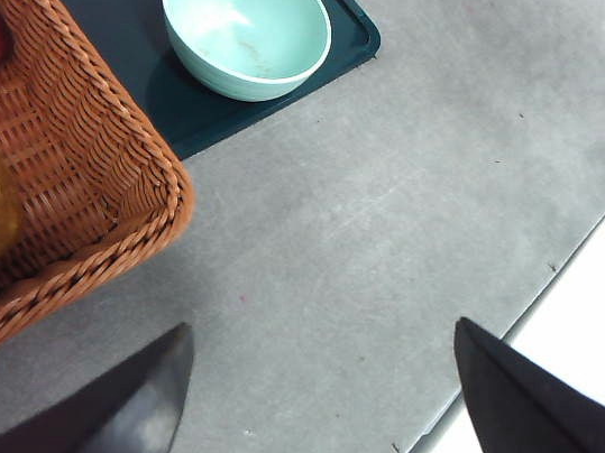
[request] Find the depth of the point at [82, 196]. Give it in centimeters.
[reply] Around 32.1 centimeters
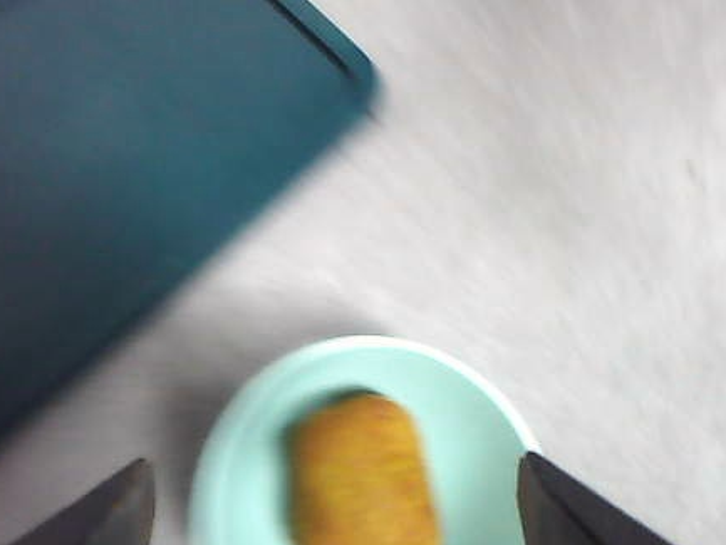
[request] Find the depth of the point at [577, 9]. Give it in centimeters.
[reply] Around 42.5 centimeters
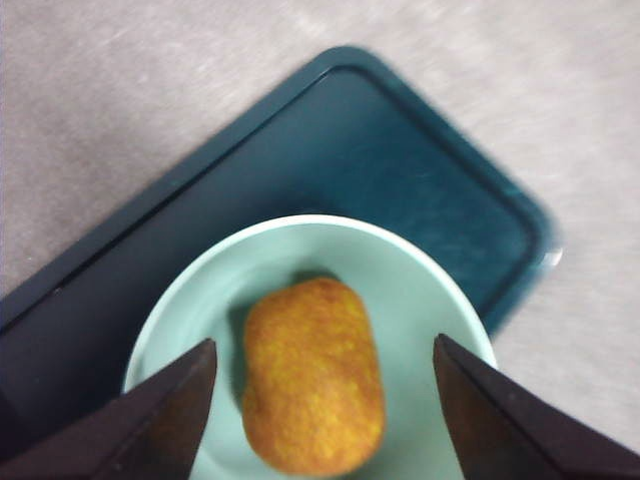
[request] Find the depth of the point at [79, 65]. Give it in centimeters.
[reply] Around 23.6 centimeters
